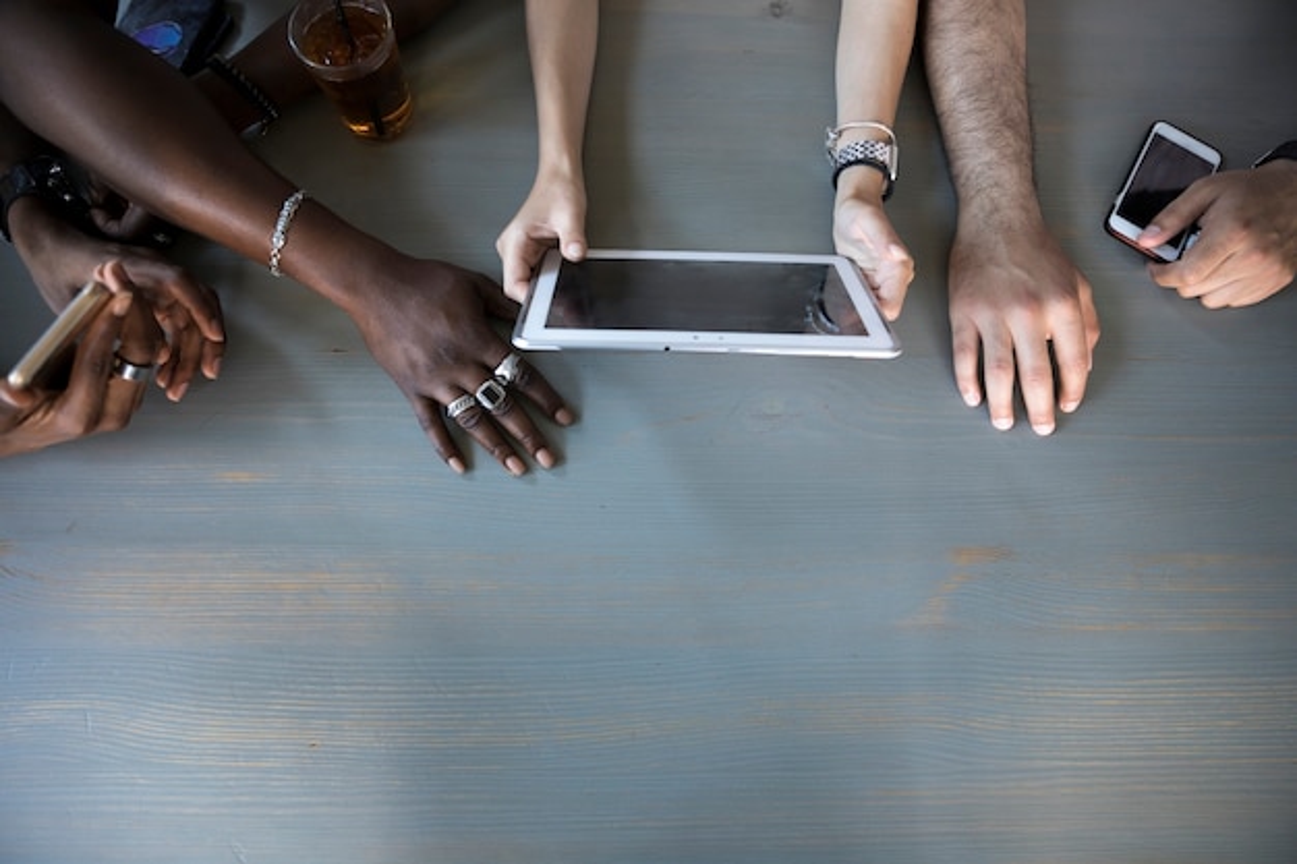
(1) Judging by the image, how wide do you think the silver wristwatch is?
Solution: 2.3in
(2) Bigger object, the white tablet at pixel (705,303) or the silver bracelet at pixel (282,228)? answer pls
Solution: the white tablet
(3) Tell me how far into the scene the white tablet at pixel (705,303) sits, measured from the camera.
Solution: 22.6in
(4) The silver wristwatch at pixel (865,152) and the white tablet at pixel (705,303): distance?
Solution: 7.9in
